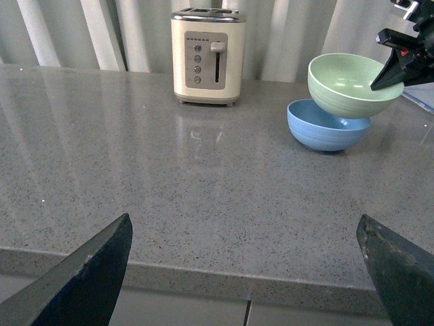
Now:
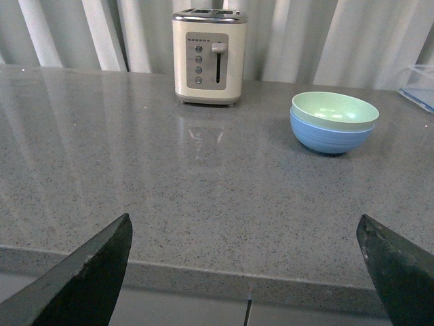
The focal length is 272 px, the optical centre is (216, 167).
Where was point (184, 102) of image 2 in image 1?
[183, 102]
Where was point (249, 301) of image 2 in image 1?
[249, 302]
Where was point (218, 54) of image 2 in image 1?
[217, 54]
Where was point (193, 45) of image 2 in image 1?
[192, 45]
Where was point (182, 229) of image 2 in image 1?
[181, 230]
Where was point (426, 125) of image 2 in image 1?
[425, 125]
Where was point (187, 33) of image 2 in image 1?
[186, 32]
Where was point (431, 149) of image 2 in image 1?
[431, 149]
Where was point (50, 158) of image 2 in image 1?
[48, 158]
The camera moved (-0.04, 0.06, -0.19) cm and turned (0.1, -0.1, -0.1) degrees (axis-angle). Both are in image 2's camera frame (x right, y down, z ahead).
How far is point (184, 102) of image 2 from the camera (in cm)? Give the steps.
Same point in image 1: (183, 102)
Lens distortion: small
With the camera's turn undone = (183, 102) rotated by (-0.1, 0.1, 0.1) degrees = (184, 102)
Parallax in x = 184 - 184 = 0 px, too small to triangulate
Depth by eye ≈ 62.9 cm
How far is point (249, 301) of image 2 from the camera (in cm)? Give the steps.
Same point in image 1: (249, 302)
Lens distortion: small
With the camera's turn undone = (249, 302) rotated by (-0.1, 0.1, 0.1) degrees = (249, 303)
Parallax in y = 303 - 301 = 2 px, too small to triangulate
Depth by eye ≈ 27.0 cm
